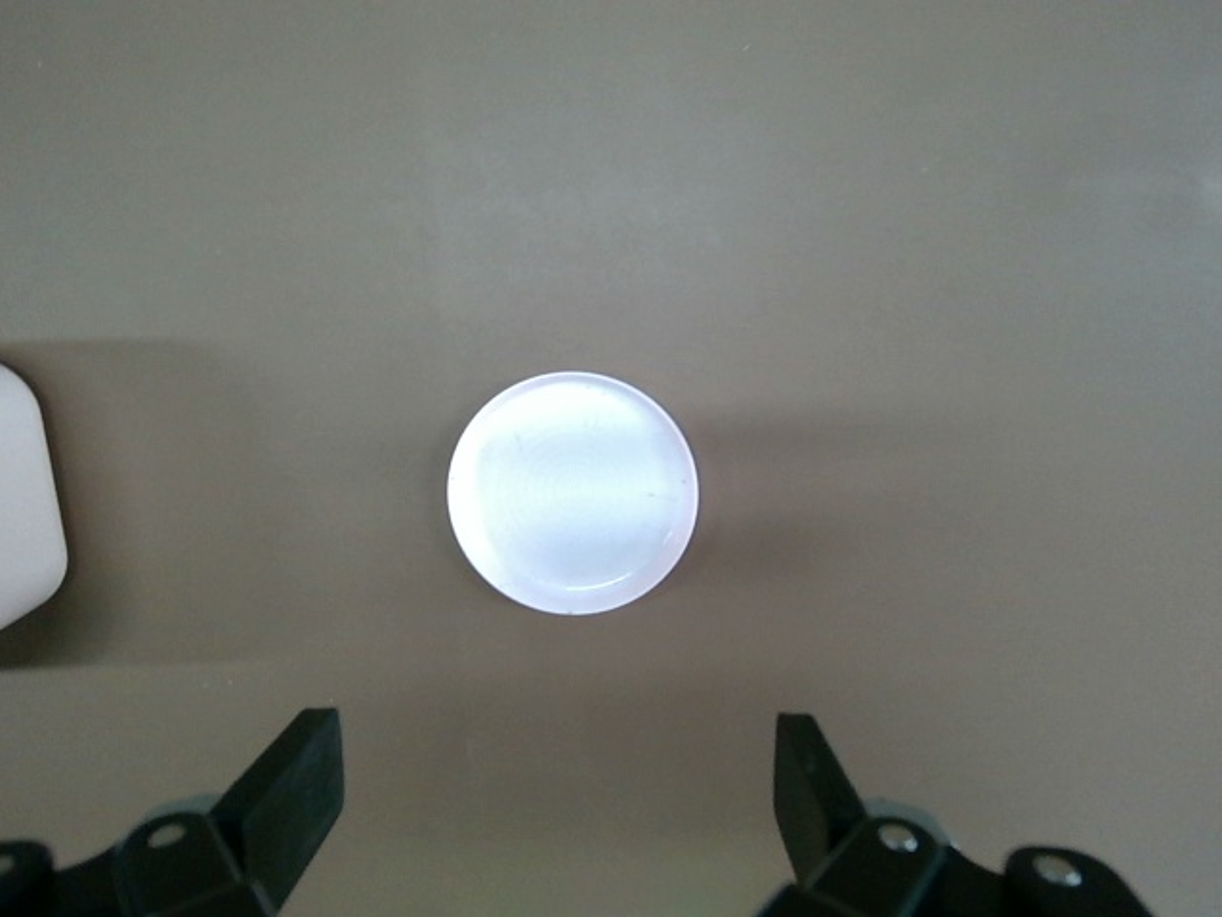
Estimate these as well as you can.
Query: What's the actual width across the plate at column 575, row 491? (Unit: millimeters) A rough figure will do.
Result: My estimate is 186 millimetres.
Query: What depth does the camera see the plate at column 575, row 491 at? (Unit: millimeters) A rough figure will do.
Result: Looks like 562 millimetres.
